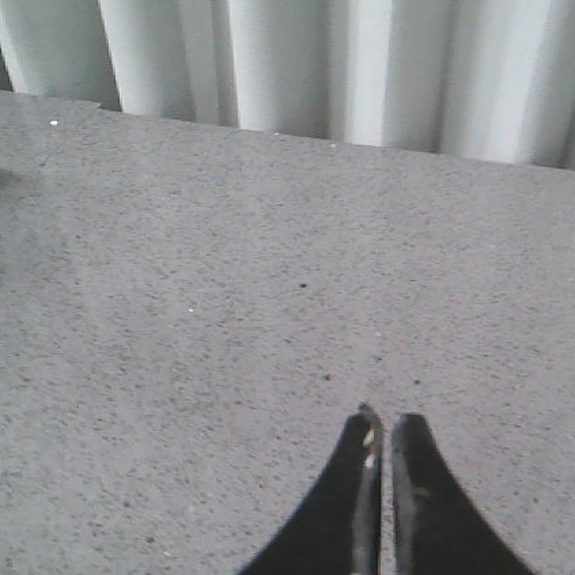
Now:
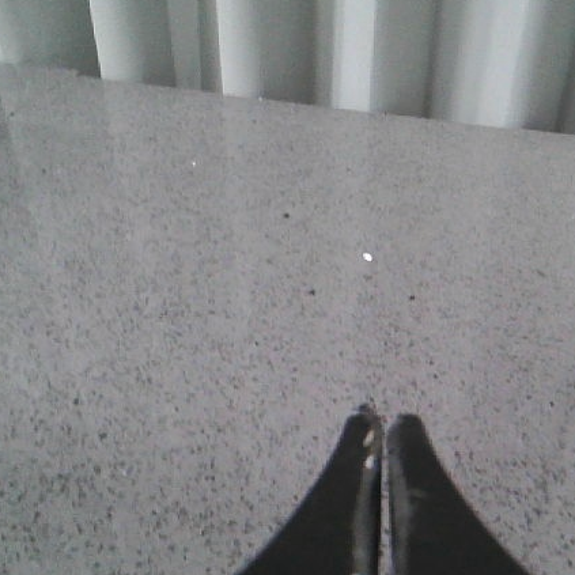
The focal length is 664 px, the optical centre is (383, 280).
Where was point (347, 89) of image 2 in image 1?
[360, 122]
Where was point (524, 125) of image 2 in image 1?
[530, 162]
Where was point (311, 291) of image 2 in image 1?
[330, 376]
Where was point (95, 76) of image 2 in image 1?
[117, 110]
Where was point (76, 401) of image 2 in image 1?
[132, 506]
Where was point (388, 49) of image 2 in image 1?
[399, 88]
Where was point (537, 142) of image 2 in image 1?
[543, 180]
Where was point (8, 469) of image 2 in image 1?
out of view
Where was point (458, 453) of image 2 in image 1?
hidden
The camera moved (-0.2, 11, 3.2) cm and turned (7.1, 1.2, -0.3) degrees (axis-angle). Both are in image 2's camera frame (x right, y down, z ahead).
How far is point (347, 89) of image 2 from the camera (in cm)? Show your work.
In image 1: (360, 122)
Lens distortion: small
Corrected for the turn = (360, 122) rotated by (-7.1, -1.2, 0.3) degrees = (347, 207)
Disparity in y = 207 − 89 = 118 px
Pixels from centre = 207 − 280 = -73 px
Depth = (focal length × move down − pixels from centre × move ahead) / disparity = (664 × 11 − (-73) × 3.2) / 118 = (7304 − (-233.6)) / 118 = 7537.6 / 118 = 63.9 cm
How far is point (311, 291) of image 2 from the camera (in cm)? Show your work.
In image 1: (330, 376)
Lens distortion: small
Corrected for the turn = (330, 376) rotated by (-7.1, -1.2, 0.3) degrees = (314, 462)
Disparity in y = 462 − 291 = 171 px
Pixels from centre = 462 − 280 = 182 px
Depth = (focal length × move down − pixels from centre × move ahead) / disparity = (664 × 11 − 182 × 3.2) / 171 = (7304 − 582.4) / 171 = 6721.6 / 171 = 39.3 cm
